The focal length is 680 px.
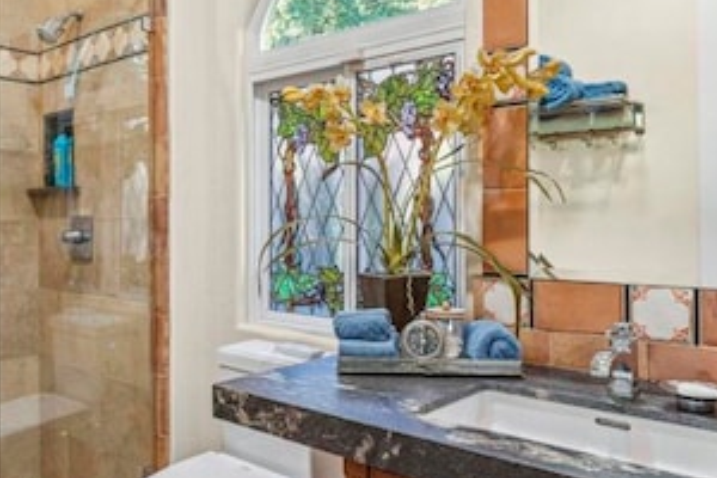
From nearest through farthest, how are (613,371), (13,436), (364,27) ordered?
(613,371), (364,27), (13,436)

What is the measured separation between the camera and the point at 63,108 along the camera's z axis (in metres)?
2.46

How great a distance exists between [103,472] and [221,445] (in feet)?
1.59

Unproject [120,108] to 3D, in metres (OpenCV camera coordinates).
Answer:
(-0.87, -0.47, 2.37)

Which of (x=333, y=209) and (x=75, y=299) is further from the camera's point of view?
(x=75, y=299)

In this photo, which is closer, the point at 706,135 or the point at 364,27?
the point at 706,135

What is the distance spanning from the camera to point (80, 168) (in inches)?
96.6

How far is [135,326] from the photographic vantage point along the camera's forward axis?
92.0 inches

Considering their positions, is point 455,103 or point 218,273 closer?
point 455,103

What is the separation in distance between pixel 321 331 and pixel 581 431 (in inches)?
37.3

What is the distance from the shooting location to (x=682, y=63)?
4.74 ft

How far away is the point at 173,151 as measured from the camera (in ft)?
7.29

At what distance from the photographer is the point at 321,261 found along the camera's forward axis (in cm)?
211

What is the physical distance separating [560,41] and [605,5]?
4.6 inches

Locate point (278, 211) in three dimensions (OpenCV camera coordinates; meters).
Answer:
(-0.28, -0.09, 2.23)

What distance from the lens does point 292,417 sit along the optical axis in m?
1.25

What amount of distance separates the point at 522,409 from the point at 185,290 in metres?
1.27

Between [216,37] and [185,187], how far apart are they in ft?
1.78

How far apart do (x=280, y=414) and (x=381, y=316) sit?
36cm

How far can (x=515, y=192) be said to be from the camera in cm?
162

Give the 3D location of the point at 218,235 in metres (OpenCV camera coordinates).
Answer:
(-0.49, -0.01, 2.30)

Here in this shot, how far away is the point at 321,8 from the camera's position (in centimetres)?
209

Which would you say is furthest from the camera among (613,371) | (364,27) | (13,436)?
(13,436)
